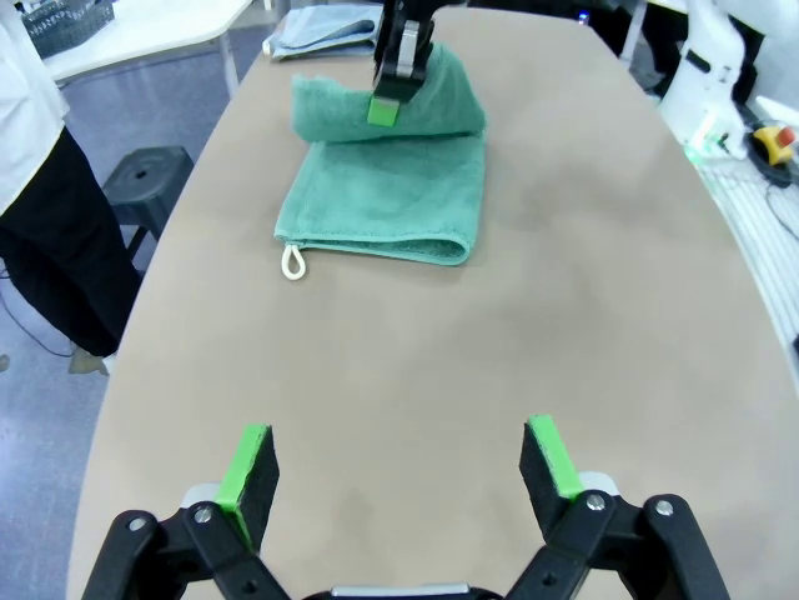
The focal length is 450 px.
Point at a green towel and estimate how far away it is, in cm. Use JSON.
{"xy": [395, 193], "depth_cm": 40.7}
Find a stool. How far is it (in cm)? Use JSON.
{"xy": [142, 190], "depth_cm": 112.7}
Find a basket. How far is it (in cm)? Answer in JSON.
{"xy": [59, 25], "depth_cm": 74.4}
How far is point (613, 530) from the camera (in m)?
0.087
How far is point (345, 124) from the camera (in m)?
0.376
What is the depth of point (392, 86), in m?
0.272
